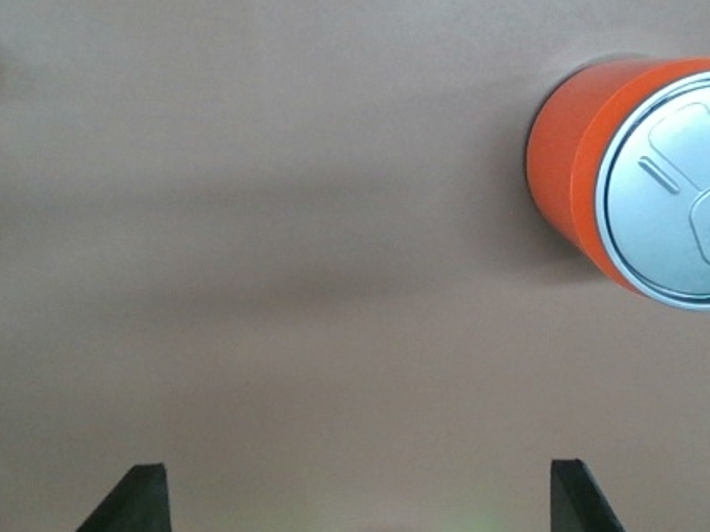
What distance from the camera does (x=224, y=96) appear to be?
2.037 feet

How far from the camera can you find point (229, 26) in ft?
1.970

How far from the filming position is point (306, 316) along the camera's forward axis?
68.3 cm

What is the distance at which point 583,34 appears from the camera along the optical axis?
57.7cm

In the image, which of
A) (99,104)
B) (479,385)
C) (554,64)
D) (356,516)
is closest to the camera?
(554,64)

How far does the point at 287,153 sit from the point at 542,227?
10.30 inches

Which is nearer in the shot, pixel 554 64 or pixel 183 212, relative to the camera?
pixel 554 64

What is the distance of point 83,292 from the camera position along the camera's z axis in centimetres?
69.4

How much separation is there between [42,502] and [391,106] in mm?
597

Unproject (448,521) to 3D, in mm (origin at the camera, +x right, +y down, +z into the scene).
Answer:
(108, 290, 745)

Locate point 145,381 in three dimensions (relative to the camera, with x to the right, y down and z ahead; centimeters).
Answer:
(-22.4, 12.3, 72.0)

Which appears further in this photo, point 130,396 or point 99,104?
point 130,396

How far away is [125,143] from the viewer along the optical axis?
0.642 metres

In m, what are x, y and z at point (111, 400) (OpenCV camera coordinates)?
(-0.262, 0.144, 0.729)

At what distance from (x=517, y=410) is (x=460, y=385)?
69mm

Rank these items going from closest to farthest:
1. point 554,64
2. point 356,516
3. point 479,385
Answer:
point 554,64 < point 479,385 < point 356,516

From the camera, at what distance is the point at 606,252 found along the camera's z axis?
0.435 m

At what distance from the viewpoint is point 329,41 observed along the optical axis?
59.8 centimetres

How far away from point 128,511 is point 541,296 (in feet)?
1.879

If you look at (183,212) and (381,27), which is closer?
(381,27)

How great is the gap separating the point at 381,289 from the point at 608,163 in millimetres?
302

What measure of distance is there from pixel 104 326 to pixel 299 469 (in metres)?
0.260

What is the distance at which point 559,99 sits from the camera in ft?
1.796
